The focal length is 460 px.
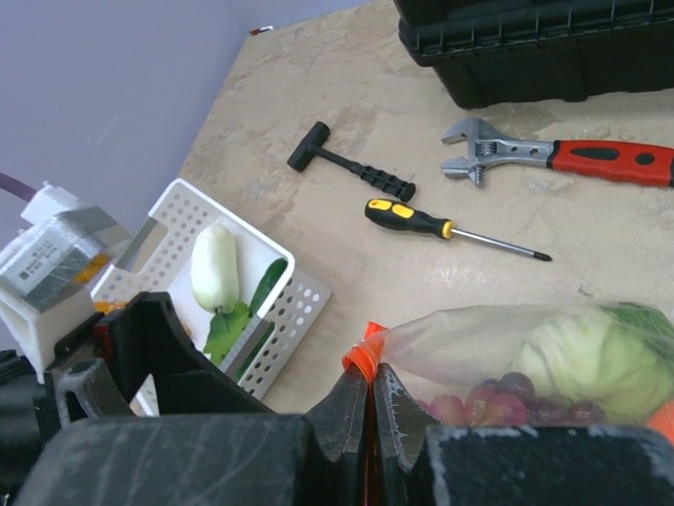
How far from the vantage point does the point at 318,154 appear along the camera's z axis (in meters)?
0.61

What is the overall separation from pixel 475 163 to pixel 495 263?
10.7cm

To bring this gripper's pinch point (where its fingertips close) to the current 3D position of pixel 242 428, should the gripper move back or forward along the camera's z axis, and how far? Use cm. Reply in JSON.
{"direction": "back", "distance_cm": 11.1}

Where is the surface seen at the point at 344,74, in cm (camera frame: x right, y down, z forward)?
(1.3, -26.1, 67.1)

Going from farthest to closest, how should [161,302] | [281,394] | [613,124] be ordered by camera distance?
1. [281,394]
2. [613,124]
3. [161,302]

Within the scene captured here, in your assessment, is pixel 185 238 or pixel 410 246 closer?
pixel 410 246

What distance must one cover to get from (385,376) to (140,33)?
831 mm

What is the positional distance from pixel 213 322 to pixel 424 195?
0.28 m

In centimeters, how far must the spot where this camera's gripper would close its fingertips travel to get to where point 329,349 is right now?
33.6

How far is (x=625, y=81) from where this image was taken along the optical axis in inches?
15.41

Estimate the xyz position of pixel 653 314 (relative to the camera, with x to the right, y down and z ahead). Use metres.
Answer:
(0.228, 0.044, 0.308)

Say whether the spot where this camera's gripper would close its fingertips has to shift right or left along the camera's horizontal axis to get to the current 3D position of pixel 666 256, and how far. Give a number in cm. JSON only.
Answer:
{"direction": "right", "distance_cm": 24.4}

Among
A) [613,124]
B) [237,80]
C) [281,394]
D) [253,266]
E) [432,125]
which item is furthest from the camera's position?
[237,80]

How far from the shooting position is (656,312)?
0.31m

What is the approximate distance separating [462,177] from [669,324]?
0.777 feet

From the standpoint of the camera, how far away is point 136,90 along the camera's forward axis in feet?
2.55

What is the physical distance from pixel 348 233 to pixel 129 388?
12.43 inches

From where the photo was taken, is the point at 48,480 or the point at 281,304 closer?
the point at 48,480

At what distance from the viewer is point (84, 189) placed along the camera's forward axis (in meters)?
0.73

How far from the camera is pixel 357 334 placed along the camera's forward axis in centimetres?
46.3

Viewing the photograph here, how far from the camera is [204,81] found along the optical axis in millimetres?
871

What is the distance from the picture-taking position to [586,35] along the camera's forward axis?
1.092 feet

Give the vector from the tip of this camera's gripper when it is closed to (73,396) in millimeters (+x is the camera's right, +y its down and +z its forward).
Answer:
(-116, 20, 45)

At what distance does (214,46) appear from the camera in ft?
2.88

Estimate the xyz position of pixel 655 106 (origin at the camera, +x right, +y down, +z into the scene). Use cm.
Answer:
(28.6, -13.1, 38.4)

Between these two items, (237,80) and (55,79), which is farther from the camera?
(237,80)

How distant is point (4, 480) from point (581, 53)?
0.48m
